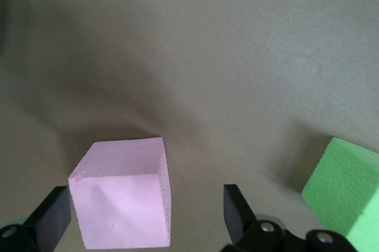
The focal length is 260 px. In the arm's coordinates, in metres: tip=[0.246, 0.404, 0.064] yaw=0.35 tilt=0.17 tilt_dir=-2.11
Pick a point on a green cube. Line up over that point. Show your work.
Green cube: at (344, 193)
Spot straight below the gripper: (149, 180)
Error right in the image: about 0.131 m
Error up in the image: about -0.014 m
Image right, in the arm's axes = (cos(yaw), sin(yaw)) = (cos(0.35), sin(0.35)) = (0.939, 0.343)
Image up, in the arm's axes = (-sin(yaw), cos(yaw)) = (-0.343, 0.939)
Move = error right * image right + error up * image up = 0.131 * (0.939, 0.343) + (-0.014) * (-0.343, 0.939) = (0.128, 0.032) m
New position = tip + move = (0.246, 0.404) + (0.128, 0.032) = (0.374, 0.436) m
Distance to move = sqrt(0.128^2 + 0.032^2) = 0.132 m
Lined up before the move (within 0.02 m)? 0.132 >= 0.02, so no
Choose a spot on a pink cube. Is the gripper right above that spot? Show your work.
Pink cube: at (124, 193)
Spot straight below the gripper: (149, 180)
Error right in the image: about -0.018 m
Error up in the image: about -0.011 m
Image right, in the arm's axes = (cos(yaw), sin(yaw)) = (cos(0.35), sin(0.35)) = (0.939, 0.343)
Image up, in the arm's axes = (-sin(yaw), cos(yaw)) = (-0.343, 0.939)
Move = error right * image right + error up * image up = -0.018 * (0.939, 0.343) + (-0.011) * (-0.343, 0.939) = (-0.013, -0.017) m
New position = tip + move = (0.246, 0.404) + (-0.013, -0.017) = (0.233, 0.387) m
Distance to move = sqrt((-0.013)^2 + (-0.017)^2) = 0.021 m
Lined up (within 0.02 m)? 0.021 >= 0.02, so no
